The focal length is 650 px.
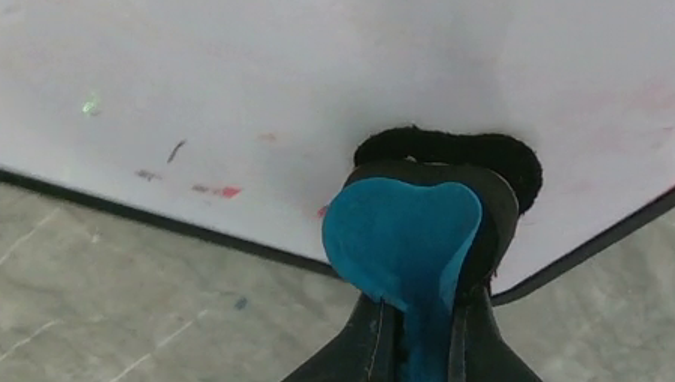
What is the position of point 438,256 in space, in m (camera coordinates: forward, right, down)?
(0.118, 0.019, 0.012)

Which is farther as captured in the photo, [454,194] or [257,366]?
[257,366]

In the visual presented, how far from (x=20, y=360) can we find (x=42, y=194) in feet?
0.146

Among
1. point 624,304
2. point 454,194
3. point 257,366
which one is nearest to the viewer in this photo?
point 454,194

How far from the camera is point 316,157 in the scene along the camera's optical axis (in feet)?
0.558

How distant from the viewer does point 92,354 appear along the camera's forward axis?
18.0cm

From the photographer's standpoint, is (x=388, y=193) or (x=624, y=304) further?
(x=624, y=304)

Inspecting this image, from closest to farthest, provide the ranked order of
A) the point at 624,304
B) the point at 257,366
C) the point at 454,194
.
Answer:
1. the point at 454,194
2. the point at 257,366
3. the point at 624,304

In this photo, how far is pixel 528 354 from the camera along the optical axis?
0.212 meters

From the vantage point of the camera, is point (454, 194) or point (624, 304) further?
point (624, 304)

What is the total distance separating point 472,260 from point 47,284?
10.8 centimetres

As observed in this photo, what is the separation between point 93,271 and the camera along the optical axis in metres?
0.172

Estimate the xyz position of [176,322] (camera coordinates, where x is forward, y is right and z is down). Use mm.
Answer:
(182, -41, 35)

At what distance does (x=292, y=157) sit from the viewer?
6.66 inches

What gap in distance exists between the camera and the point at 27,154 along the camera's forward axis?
0.160 meters

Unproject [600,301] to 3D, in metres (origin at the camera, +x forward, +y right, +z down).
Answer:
(0.211, 0.090, 0.038)

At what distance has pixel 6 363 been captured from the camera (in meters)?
0.177

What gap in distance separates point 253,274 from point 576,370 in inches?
4.75

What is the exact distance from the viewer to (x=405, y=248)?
11.9 centimetres

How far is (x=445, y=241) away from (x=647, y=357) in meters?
0.154

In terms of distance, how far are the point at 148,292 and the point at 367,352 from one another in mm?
94

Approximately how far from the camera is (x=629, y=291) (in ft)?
0.696
